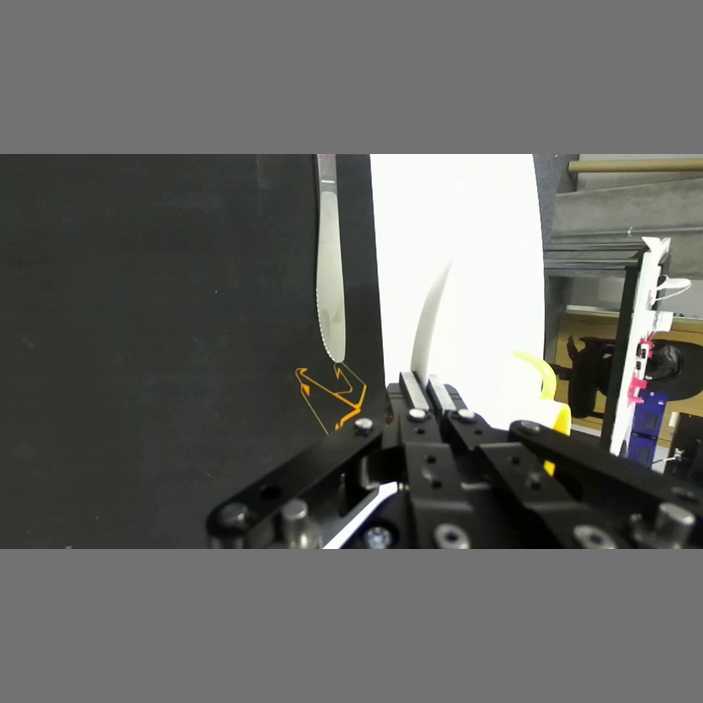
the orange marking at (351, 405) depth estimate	248 millimetres
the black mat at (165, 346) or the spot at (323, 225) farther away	the spot at (323, 225)
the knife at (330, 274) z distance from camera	214 millimetres
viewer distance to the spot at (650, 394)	2112 millimetres
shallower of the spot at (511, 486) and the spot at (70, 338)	the spot at (511, 486)
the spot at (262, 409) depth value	194 millimetres
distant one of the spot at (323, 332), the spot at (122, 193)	the spot at (323, 332)
